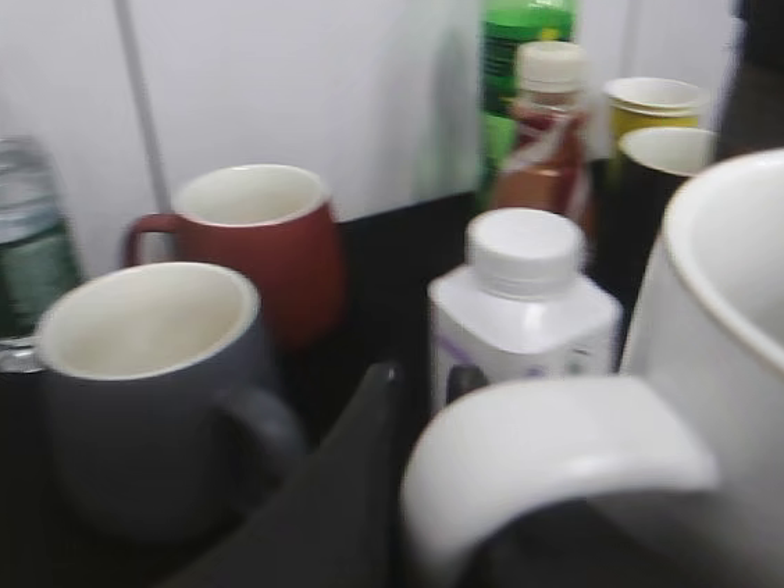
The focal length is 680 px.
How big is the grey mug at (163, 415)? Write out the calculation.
Actual span ≈ 11.1 cm
Edge pixels: (139, 265), (184, 538)
Span in the image = √((184 − 139)² + (538 − 265)²) = 277 px
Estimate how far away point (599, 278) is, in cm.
42.4
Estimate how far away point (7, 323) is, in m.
0.34
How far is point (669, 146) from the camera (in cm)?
43.7
